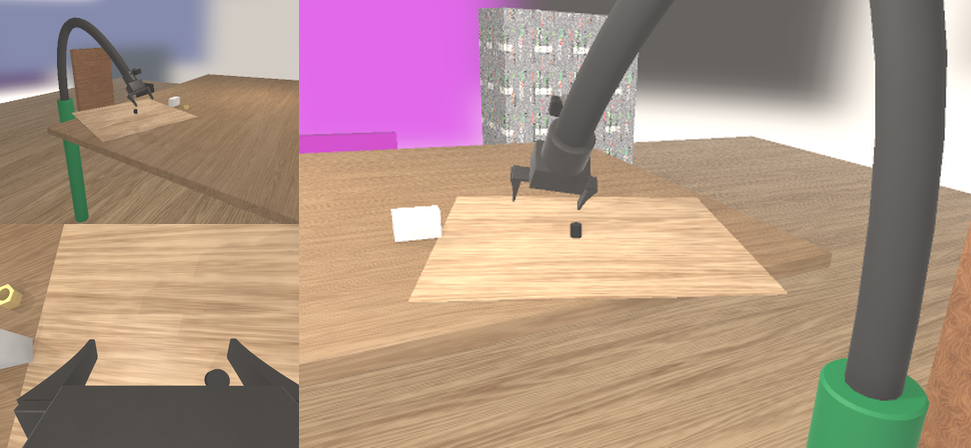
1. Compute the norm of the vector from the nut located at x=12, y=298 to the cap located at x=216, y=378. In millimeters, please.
Roughly 252 millimeters
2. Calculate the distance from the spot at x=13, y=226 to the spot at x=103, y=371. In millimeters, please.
Roughly 270 millimeters
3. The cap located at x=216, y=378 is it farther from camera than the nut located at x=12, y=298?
No
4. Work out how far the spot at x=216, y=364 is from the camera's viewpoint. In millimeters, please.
Roughly 173 millimeters
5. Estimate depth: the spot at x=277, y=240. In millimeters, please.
Roughly 192 millimeters
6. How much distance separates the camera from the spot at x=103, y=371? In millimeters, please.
Roughly 192 millimeters
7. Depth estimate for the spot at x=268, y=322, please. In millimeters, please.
Roughly 174 millimeters
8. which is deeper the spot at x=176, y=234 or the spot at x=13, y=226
The spot at x=13, y=226
